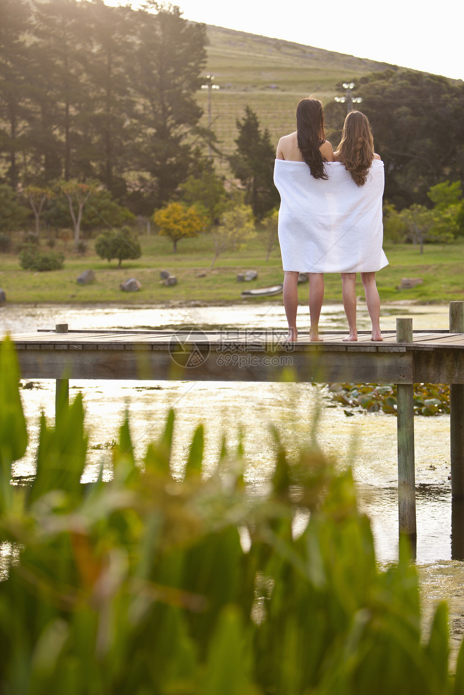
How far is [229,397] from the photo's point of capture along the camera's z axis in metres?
11.1

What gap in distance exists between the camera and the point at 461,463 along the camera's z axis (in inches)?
249

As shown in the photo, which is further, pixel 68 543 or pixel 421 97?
pixel 421 97

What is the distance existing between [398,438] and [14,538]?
4.48 metres

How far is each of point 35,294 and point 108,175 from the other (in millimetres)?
27086

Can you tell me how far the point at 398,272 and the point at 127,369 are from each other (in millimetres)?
30732

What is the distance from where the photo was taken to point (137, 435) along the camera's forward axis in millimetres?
7387

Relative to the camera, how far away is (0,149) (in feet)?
181

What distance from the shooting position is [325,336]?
607 cm

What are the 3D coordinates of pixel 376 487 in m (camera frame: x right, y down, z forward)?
(1.26, 1.23, 6.43)

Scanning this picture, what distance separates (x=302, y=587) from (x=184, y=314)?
25.5 metres

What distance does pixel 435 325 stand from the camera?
19.6 m

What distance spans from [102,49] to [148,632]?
217ft

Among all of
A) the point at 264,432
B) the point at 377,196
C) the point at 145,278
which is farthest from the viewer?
the point at 145,278

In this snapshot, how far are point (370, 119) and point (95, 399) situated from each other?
43.2 meters

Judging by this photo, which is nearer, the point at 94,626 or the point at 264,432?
the point at 94,626

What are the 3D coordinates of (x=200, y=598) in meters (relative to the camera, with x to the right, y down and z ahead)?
(-0.04, 0.31, 0.92)

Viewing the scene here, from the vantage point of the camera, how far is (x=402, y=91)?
5334 cm

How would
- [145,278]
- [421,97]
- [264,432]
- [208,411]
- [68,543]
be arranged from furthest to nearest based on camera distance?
[421,97] > [145,278] > [208,411] > [264,432] > [68,543]

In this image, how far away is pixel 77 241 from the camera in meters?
46.7

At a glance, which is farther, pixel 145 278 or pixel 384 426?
pixel 145 278

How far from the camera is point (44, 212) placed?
51312 millimetres

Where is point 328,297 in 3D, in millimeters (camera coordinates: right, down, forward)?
(4140, -2169, 31688)
